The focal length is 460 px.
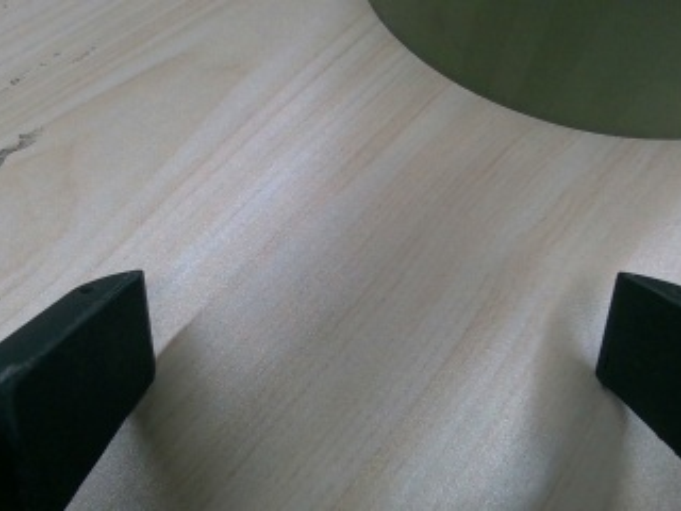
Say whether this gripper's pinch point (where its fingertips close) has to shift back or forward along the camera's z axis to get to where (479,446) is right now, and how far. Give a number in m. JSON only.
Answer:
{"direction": "back", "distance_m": 0.023}

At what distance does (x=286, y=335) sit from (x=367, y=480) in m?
0.033

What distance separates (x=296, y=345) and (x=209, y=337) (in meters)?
0.019

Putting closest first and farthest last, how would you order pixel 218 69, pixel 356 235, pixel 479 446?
1. pixel 479 446
2. pixel 356 235
3. pixel 218 69

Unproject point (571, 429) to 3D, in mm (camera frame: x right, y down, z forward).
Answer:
(46, 35, 92)

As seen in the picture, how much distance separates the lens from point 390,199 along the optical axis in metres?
0.116

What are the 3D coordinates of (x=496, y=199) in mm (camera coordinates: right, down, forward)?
(39, -14, 117)

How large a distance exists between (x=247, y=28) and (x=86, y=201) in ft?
0.241

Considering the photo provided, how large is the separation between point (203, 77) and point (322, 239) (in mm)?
65

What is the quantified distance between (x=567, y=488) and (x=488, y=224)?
5.8cm

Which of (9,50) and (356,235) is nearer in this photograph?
(356,235)

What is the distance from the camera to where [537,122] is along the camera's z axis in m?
0.128

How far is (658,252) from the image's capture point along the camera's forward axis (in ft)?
0.362

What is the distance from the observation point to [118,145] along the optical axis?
0.403 feet

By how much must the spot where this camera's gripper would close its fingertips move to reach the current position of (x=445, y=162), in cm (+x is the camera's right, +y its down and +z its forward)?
(1.9, -3.2, 0.8)

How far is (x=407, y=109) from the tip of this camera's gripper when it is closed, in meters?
0.052

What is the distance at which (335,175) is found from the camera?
0.119 meters

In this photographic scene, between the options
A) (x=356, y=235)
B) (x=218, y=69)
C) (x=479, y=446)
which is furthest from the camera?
(x=218, y=69)

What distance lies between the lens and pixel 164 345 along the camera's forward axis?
9.9cm

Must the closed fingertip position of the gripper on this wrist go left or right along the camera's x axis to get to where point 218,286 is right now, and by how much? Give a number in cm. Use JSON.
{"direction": "left", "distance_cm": 3.6}

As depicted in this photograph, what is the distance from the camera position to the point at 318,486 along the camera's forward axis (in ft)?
0.285

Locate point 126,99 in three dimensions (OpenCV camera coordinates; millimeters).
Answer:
(-61, -45, 131)

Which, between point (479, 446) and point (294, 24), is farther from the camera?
point (294, 24)

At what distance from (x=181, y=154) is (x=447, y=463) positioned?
9.7 cm

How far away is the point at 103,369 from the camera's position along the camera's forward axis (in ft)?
0.225

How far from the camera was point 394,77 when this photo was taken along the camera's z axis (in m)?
0.135
